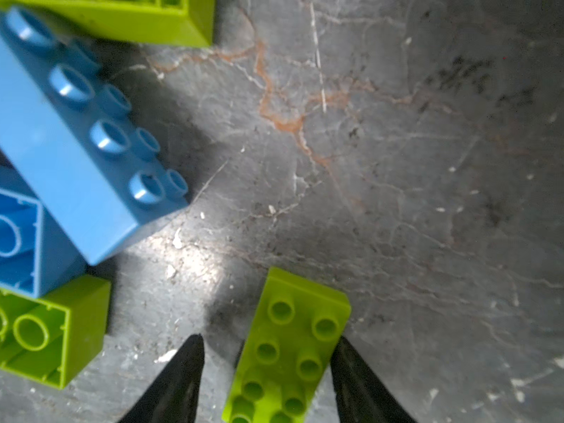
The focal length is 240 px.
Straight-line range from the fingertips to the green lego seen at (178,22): 106 mm.
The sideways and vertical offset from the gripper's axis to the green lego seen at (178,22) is 23 mm left and 101 mm up.
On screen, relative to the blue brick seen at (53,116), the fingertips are lower.
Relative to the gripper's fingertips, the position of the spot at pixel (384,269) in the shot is higher.
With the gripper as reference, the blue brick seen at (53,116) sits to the left.
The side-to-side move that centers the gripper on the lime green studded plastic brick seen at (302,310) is 13 mm right.
